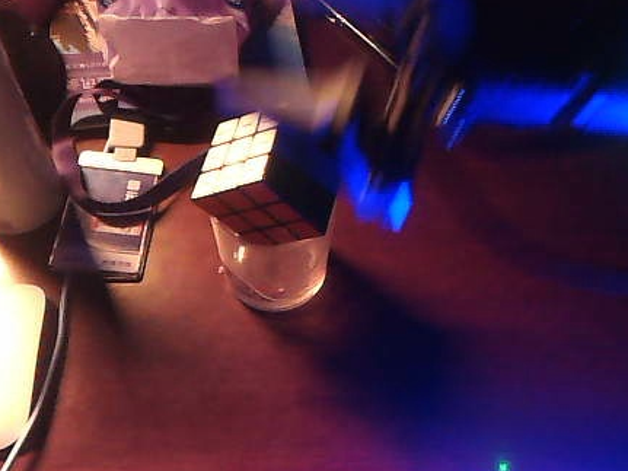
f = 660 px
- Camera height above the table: 17.2 inches
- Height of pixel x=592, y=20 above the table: 10.6 inches
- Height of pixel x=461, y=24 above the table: 10.2 inches
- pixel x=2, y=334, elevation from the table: 0.6 inches
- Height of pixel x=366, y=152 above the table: 9.3 inches
